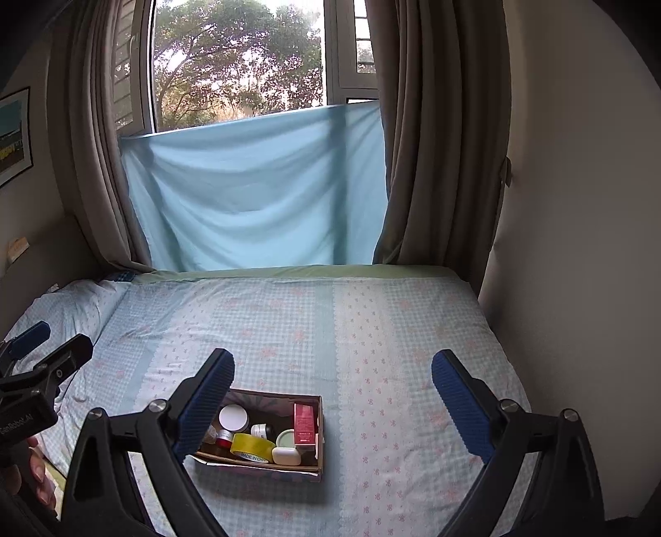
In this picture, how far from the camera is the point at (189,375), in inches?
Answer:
approximately 25.0 inches
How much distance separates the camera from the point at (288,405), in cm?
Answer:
approximately 52.4 centimetres
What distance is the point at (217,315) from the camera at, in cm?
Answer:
approximately 83.1 centimetres
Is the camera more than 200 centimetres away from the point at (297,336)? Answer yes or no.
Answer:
no
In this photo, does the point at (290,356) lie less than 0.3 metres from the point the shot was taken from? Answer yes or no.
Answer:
no
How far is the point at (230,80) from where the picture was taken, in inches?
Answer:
approximately 30.3 inches
